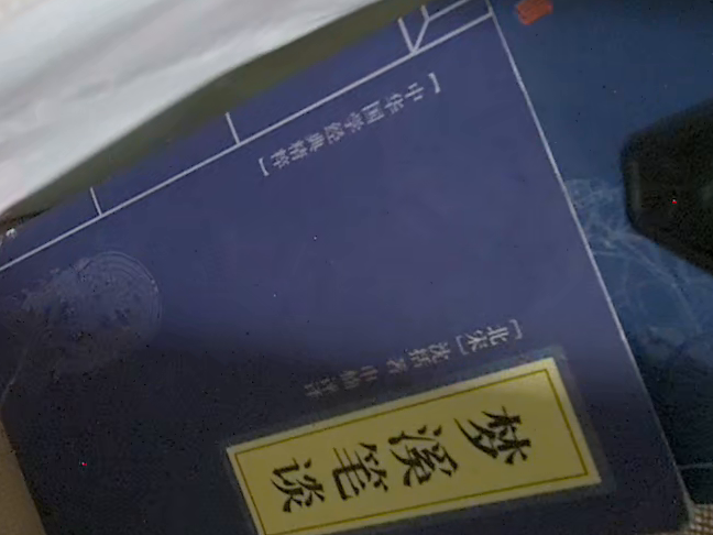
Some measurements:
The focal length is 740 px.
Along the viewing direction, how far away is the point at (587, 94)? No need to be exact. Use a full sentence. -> The distance between the lens and the point at (587, 94) is 19 centimetres.
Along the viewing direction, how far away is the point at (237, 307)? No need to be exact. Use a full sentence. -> The distance between the lens and the point at (237, 307) is 21 centimetres.
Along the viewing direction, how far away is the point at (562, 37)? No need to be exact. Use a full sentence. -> The distance between the lens and the point at (562, 37) is 19 centimetres.
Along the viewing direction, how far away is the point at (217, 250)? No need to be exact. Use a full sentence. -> The distance between the lens and the point at (217, 250) is 21 centimetres.
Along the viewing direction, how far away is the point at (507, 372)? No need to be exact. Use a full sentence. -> The distance between the lens and the point at (507, 372) is 21 centimetres.
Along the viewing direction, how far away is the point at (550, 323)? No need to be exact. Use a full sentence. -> The distance between the lens and the point at (550, 323) is 21 centimetres.
